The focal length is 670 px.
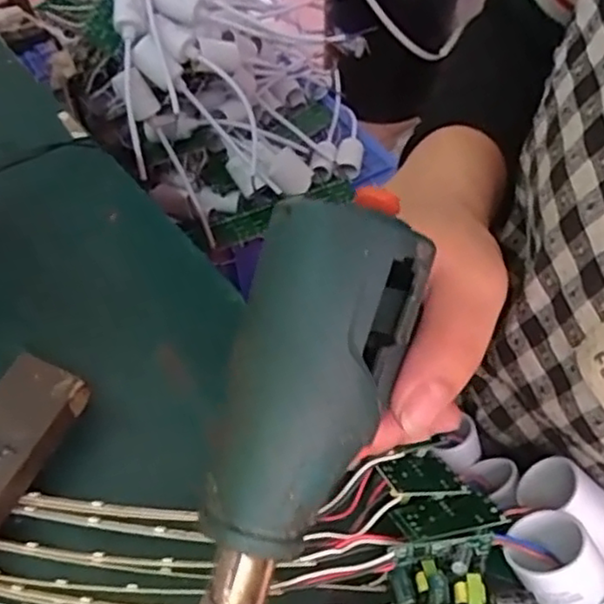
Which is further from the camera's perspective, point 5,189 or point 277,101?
point 277,101

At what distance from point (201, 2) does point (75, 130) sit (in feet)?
1.13

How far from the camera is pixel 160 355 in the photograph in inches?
11.44

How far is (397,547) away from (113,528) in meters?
0.10

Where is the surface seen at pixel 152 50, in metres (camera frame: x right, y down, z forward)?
(-0.140, -0.233, 0.649)

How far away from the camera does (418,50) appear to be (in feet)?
5.19

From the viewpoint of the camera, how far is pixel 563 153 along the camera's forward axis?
0.22m

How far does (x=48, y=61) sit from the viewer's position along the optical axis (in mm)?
590

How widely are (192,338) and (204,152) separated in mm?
491

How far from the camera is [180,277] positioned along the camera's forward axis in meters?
0.32

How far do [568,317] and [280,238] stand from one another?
0.11 m

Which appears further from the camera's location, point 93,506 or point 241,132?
point 241,132

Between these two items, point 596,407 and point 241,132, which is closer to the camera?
point 596,407

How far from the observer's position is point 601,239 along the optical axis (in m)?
0.20

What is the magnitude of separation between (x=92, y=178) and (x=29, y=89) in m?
0.09

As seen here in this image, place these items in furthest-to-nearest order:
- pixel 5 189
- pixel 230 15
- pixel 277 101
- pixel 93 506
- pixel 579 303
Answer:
pixel 277 101, pixel 230 15, pixel 5 189, pixel 93 506, pixel 579 303

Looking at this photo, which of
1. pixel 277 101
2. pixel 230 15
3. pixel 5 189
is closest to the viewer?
pixel 5 189

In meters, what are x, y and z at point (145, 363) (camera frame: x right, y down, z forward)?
(-0.067, 0.027, 0.288)

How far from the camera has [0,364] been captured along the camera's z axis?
0.29 meters

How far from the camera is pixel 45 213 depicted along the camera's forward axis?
338 millimetres

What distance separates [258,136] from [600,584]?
2.008 feet

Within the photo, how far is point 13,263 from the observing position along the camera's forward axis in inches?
12.59

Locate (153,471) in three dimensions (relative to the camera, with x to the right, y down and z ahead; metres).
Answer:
(-0.058, 0.066, 0.258)
